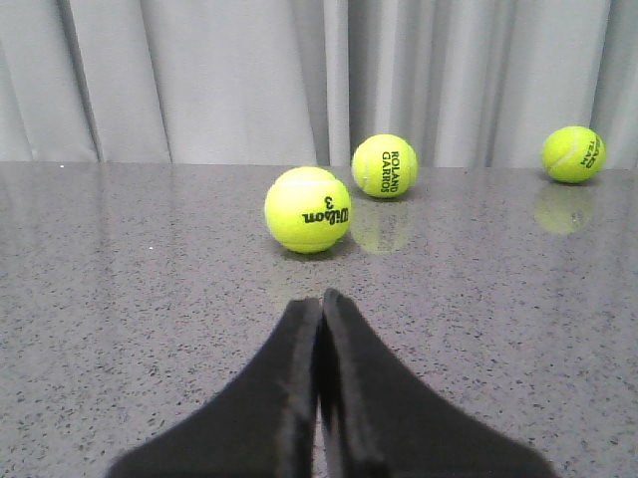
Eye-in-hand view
the point at (321, 157) or the point at (562, 456) nearer to camera -> the point at (562, 456)
Can you tell how far the point at (382, 160) is from the camera? Roughly is fine. Write numbers in words. -> four hundred ninety millimetres
distance from camera to the point at (204, 40)? Roughly is fine. Write numbers in words. -> five hundred ninety-nine millimetres
Which is more close to camera, the point at (403, 430) or the point at (488, 233)? -> the point at (403, 430)
What's the distance from my viewpoint to the point at (485, 251)? Roughly is fine. Write numbers in words. -> three hundred ninety-five millimetres
Please give distance of the point at (562, 456) from the point at (204, 40). Roughly is fine. Write numbers in words. -> five hundred sixty millimetres
